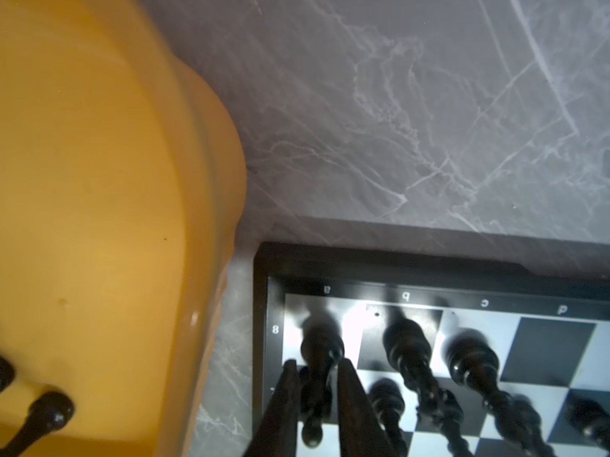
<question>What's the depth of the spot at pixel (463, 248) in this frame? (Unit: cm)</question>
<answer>11 cm</answer>
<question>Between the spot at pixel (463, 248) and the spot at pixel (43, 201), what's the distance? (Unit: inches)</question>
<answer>7 in</answer>
